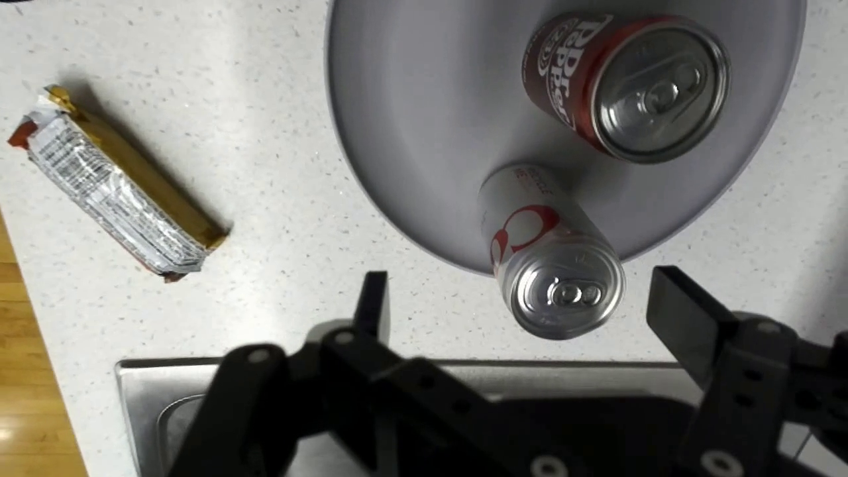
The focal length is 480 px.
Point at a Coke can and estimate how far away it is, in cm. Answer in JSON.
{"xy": [552, 255], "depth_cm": 21.5}
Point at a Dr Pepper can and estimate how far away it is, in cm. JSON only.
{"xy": [626, 89], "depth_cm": 18.2}
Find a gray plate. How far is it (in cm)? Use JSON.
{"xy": [411, 120], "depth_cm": 28.6}
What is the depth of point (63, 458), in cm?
156.9
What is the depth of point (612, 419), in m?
0.088
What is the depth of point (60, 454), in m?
1.560
